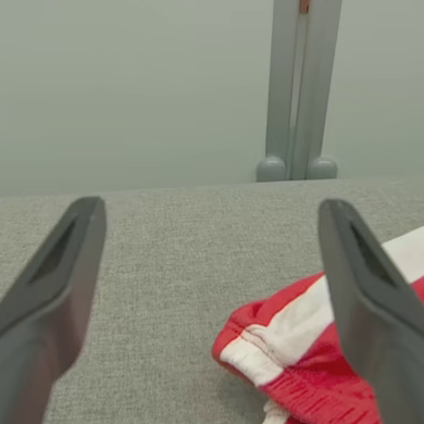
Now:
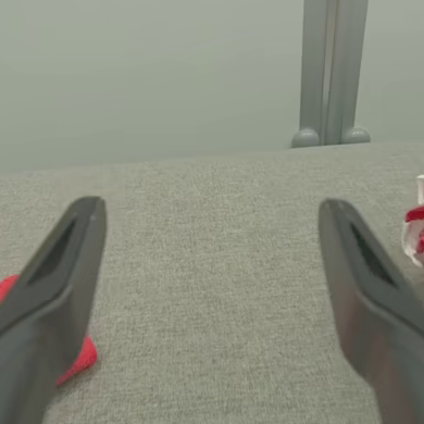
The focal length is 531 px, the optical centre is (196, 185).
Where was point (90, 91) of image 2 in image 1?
[45, 110]
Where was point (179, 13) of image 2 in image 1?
[142, 32]
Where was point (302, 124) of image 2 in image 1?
[268, 151]
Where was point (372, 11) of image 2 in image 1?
[341, 39]
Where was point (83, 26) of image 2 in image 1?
[38, 41]
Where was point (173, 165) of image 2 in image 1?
[122, 200]
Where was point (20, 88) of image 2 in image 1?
out of view
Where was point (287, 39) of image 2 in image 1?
[254, 64]
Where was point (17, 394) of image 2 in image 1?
on the gripper
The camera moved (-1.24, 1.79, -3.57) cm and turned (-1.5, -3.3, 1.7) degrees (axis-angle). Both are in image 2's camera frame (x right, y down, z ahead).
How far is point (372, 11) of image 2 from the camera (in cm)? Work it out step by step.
In image 1: (341, 39)
Lens distortion: small
Corrected for the turn = (341, 39) rotated by (1.5, 3.3, -1.7) degrees = (371, 16)
Disparity in y = 16 − 11 = 5 px, too small to triangulate
Estimated depth ≈ 65.7 cm
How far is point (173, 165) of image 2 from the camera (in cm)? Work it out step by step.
In image 1: (122, 200)
Lens distortion: small
Corrected for the turn = (122, 200) rotated by (1.5, 3.3, -1.7) degrees = (153, 188)
Disparity in y = 188 − 165 = 23 px
Pixels from centre = 188 − 185 = 3 px
Depth = (focal length × move down − pixels from centre × move ahead) / disparity = (531 × 1.79 − 3 × (-3.57)) / 23 = (950.49 − (-10.71)) / 23 = 961.2 / 23 = 41.8 cm
